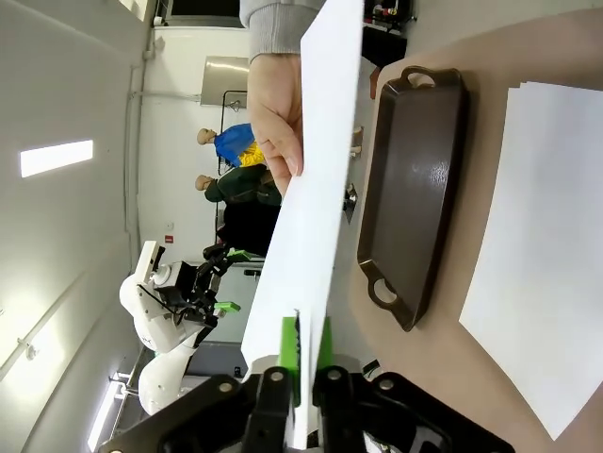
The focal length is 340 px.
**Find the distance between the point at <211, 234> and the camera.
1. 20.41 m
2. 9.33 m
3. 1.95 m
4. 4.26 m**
4.

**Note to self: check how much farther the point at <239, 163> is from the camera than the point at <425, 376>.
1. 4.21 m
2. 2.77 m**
2.

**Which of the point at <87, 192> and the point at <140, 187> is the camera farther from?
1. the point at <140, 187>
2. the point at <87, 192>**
1.

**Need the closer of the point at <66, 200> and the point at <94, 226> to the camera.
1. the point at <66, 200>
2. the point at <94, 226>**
1.

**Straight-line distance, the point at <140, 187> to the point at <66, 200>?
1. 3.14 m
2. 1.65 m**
2.

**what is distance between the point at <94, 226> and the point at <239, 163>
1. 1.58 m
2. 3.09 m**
1.

